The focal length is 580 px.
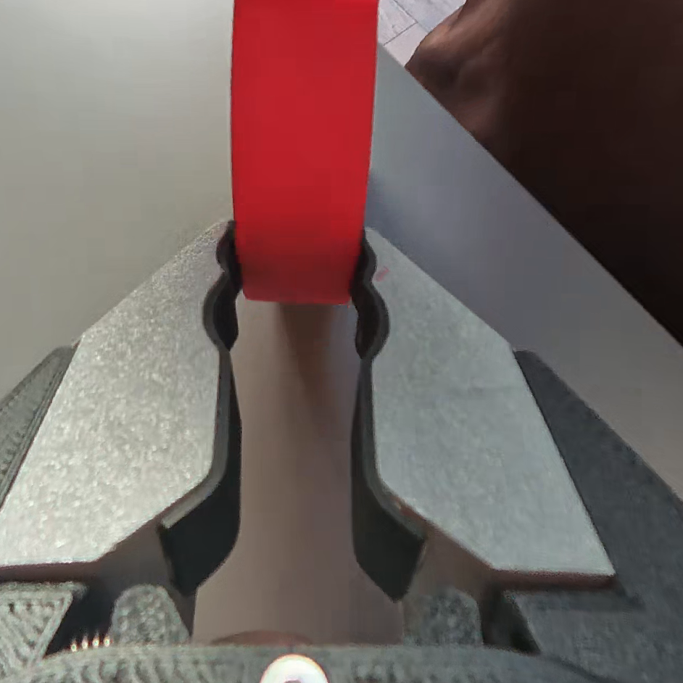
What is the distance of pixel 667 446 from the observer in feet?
0.589

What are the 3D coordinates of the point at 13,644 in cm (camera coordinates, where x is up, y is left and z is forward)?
(-2.9, 3.2, 5.8)

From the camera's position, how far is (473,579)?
6.8cm

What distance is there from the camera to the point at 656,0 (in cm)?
16.3

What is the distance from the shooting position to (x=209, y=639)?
16.4cm

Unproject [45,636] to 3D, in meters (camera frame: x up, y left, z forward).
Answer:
(-0.029, 0.030, 0.059)

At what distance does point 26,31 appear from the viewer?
19.7 centimetres

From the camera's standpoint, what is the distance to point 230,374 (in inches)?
3.54

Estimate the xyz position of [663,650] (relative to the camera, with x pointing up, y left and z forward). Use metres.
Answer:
(-0.029, -0.031, 0.062)

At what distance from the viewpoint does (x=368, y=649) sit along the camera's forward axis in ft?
0.185

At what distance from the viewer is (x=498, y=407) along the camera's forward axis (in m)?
0.087

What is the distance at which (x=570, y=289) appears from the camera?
187mm
